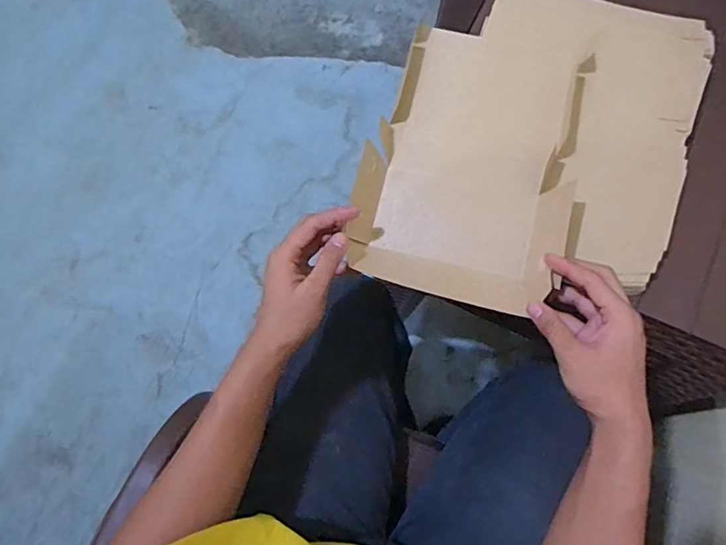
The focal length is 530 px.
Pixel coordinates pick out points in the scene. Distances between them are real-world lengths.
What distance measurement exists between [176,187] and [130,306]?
29.3cm

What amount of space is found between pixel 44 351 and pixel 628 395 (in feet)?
3.827

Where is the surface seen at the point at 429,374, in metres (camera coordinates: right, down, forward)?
(0.144, 0.219, 1.135)

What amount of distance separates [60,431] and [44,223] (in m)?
0.470

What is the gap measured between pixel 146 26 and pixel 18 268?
67.9 cm

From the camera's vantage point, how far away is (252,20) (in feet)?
4.521

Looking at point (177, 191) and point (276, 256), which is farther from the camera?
point (177, 191)

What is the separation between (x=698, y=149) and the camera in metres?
0.584

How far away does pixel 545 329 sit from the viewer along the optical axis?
465 mm

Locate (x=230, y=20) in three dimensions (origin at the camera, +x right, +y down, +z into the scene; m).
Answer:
(-0.348, -0.660, 1.382)

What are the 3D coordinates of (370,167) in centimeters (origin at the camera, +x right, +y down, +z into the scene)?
(0.7, -10.7, 53.6)

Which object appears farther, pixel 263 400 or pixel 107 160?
pixel 107 160

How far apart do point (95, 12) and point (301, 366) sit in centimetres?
125.8

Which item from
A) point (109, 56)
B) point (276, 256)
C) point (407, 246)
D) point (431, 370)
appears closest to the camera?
point (276, 256)

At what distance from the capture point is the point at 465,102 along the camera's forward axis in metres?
0.573

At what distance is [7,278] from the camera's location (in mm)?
1202

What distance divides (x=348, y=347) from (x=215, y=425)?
8.50 inches

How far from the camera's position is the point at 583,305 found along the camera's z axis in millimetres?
502

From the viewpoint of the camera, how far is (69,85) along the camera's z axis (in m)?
1.301

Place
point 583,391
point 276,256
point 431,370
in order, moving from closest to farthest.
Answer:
1. point 583,391
2. point 276,256
3. point 431,370

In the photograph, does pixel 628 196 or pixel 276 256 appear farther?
pixel 628 196

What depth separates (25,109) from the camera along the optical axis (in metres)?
1.266

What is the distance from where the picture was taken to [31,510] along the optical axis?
1.086 meters
